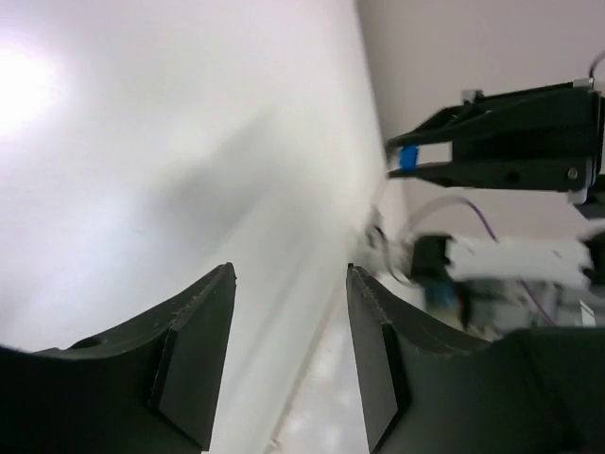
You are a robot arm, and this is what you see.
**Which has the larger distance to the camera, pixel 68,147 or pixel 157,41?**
pixel 157,41

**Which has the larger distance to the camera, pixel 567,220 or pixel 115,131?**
pixel 567,220

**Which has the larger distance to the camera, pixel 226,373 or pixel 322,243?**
pixel 322,243

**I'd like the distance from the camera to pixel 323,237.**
about 23 inches

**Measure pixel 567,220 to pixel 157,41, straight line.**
about 36 inches

